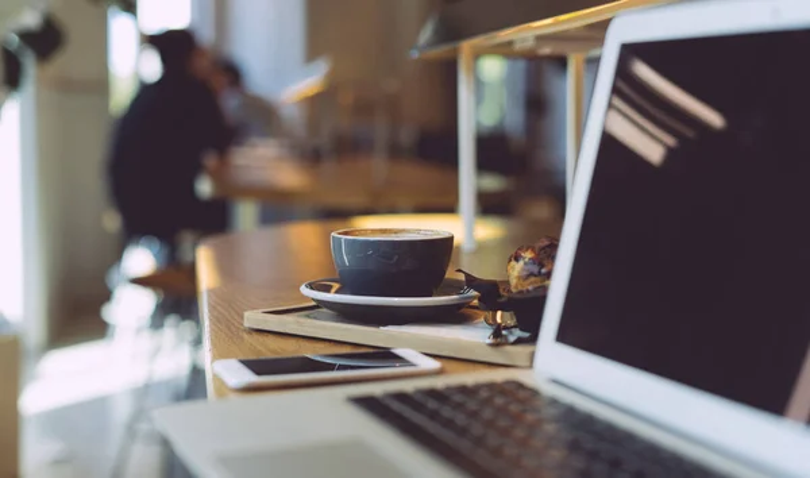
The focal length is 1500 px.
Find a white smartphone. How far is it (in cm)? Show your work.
Position in the image: (324, 367)
Edges: (216, 373), (438, 362)
Size in pixels = sqrt((438 - 216)^2 + (373 - 362)^2) = 222 px
Actual size: about 14.8 cm
Distance from the camera = focal length * actual size / size in pixels = 1500 * 14.8 / 222 = 100.0 cm
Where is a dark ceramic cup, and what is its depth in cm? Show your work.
Position in the image: (392, 261)
Edges: (332, 259), (448, 261)
Size in pixels = sqrt((448 - 332)^2 + (261 - 259)^2) = 116 px
Actual size: about 8.7 cm
Distance from the camera = focal length * actual size / size in pixels = 1500 * 8.7 / 116 = 112.5 cm
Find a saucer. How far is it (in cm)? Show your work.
Position in the image: (390, 304)
Edges: (301, 292), (477, 297)
Size in pixels = sqrt((477 - 301)^2 + (297 - 292)^2) = 176 px
Actual size: about 13.1 cm
Distance from the camera = focal length * actual size / size in pixels = 1500 * 13.1 / 176 = 111.6 cm
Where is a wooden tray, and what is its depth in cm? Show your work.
Position in the image: (396, 335)
Edges: (245, 316), (533, 351)
Size in pixels = sqrt((533 - 245)^2 + (351 - 316)^2) = 290 px
Actual size: about 21.1 cm
Distance from the camera = focal length * actual size / size in pixels = 1500 * 21.1 / 290 = 109.1 cm
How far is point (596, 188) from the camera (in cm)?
100.5
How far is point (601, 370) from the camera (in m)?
0.944
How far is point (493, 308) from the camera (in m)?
1.082
